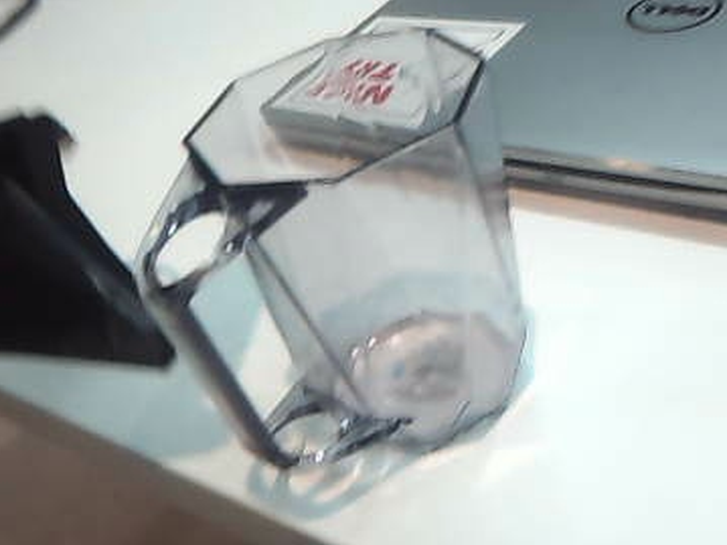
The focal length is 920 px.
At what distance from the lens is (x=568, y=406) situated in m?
0.27

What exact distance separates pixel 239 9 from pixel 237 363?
355 millimetres

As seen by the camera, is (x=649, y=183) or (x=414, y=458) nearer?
(x=414, y=458)

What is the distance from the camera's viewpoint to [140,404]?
12.69 inches

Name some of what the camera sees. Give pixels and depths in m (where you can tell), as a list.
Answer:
- white-and-red sticker [381,75]
- cup [363,256]: 0.225 m

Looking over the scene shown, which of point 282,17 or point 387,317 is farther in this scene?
point 282,17

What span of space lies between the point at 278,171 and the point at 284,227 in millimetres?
41

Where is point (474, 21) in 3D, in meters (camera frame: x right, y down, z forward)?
(0.054, -0.122, 0.444)

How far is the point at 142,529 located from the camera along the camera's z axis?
1289 millimetres

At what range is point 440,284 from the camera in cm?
24.0

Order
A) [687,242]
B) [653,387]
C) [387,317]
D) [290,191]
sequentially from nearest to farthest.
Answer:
[290,191] < [387,317] < [653,387] < [687,242]

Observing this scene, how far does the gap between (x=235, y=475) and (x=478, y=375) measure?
8.1 cm

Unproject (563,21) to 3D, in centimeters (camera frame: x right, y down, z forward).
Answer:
(9.2, -11.5, 41.7)

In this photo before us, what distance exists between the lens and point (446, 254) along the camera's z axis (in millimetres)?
235

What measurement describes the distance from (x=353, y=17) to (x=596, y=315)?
1.028ft

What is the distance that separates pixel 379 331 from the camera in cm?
24.4

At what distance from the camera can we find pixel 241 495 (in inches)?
10.86

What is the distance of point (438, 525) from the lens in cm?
24.8
